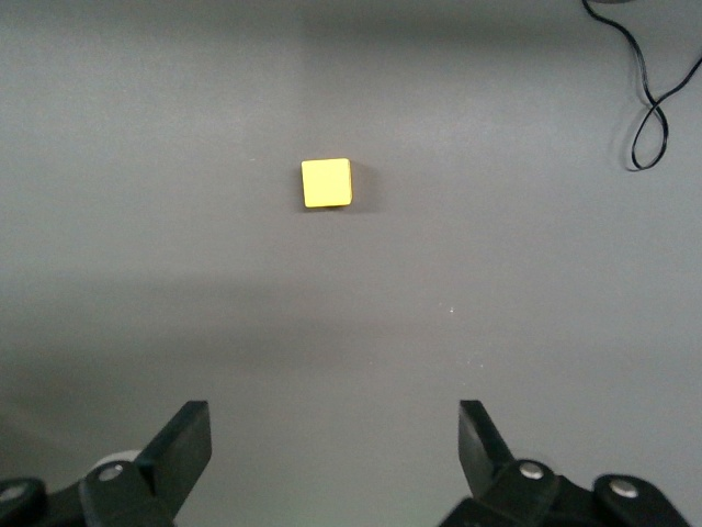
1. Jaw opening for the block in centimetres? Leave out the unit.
5.2
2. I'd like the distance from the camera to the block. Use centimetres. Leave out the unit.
46.4
